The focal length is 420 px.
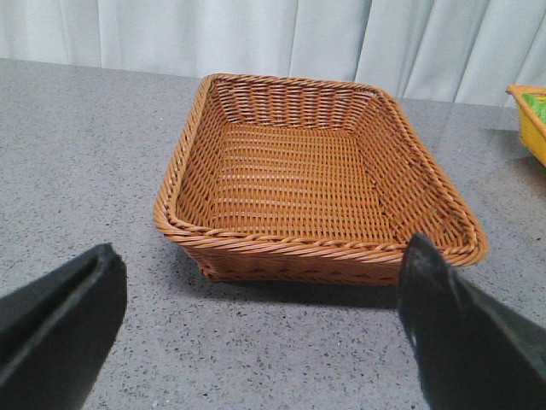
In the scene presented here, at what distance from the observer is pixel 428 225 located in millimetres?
358

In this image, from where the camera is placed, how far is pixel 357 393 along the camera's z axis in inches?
10.44

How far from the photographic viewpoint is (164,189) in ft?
1.029

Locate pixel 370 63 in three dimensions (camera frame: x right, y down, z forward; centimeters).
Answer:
(16.4, -20.7, 71.2)

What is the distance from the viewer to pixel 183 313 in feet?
0.993

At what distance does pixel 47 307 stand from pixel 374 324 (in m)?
0.280

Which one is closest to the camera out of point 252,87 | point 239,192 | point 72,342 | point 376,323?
point 72,342

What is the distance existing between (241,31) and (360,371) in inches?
22.45

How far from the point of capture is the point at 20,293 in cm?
7.2

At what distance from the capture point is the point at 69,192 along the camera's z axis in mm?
410

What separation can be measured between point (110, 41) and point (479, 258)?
2.083ft

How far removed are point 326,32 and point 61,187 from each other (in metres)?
0.473

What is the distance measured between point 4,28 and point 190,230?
0.614 m

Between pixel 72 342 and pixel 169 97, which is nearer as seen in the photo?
pixel 72 342

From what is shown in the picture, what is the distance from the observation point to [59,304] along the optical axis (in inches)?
2.90

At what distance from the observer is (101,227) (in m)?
0.372

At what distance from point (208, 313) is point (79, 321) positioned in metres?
0.236

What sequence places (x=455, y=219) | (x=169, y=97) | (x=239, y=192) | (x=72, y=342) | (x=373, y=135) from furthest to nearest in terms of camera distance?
(x=169, y=97)
(x=373, y=135)
(x=239, y=192)
(x=455, y=219)
(x=72, y=342)

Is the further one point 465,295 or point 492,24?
point 492,24

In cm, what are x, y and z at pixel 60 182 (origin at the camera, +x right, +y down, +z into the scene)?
(-21.4, -0.4, 42.2)

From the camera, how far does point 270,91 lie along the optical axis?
1.819ft

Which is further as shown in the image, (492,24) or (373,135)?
(492,24)

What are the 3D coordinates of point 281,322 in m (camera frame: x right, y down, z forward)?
(0.006, 0.099, 0.305)
